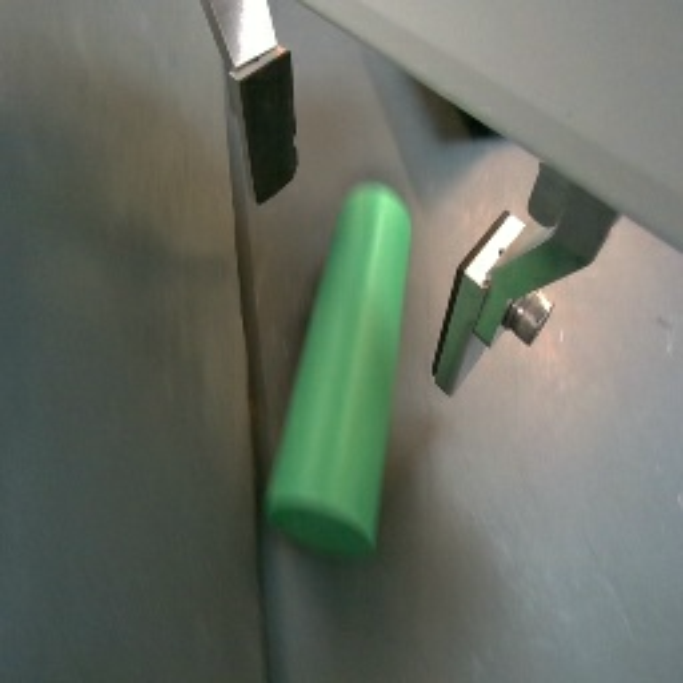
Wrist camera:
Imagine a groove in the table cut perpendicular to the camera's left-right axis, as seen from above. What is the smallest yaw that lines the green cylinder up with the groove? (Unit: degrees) 11
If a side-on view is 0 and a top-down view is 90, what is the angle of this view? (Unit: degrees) 54
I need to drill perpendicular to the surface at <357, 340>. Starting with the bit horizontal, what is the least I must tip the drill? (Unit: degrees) 81
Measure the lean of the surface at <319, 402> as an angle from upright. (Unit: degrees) 76
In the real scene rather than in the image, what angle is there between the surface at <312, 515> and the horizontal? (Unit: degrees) 87
